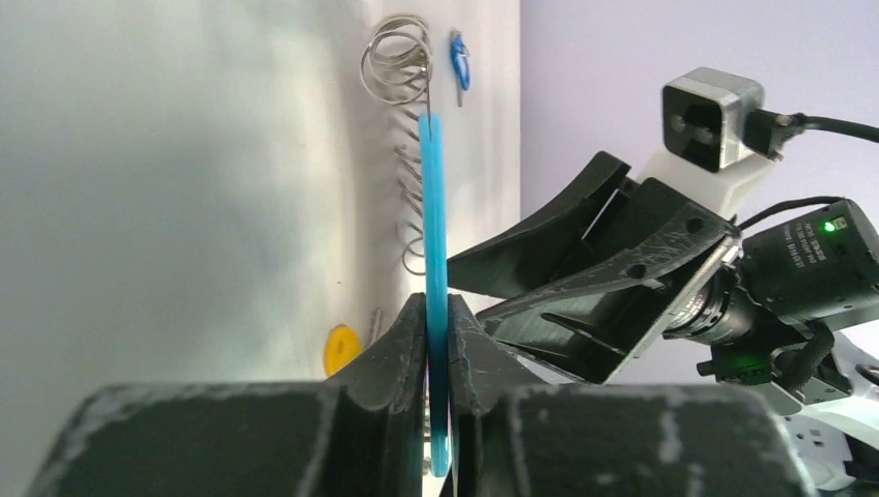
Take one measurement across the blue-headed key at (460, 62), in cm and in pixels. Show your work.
Real size ≈ 4.3 cm
Edges: (457, 31), (463, 93)
Apparent size = √((463 - 457)² + (93 - 31)²) = 62 px
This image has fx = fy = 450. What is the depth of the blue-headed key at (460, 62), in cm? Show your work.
Distance from the camera = focal length · real size / apparent size = 450 · 4.3 / 62 = 31.2 cm
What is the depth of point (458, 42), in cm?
31.6
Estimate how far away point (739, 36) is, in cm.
62.8
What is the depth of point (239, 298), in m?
0.122
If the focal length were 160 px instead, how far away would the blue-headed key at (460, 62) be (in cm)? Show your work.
Distance from the camera = focal length · real size / apparent size = 160 · 4.3 / 62 = 11.1 cm
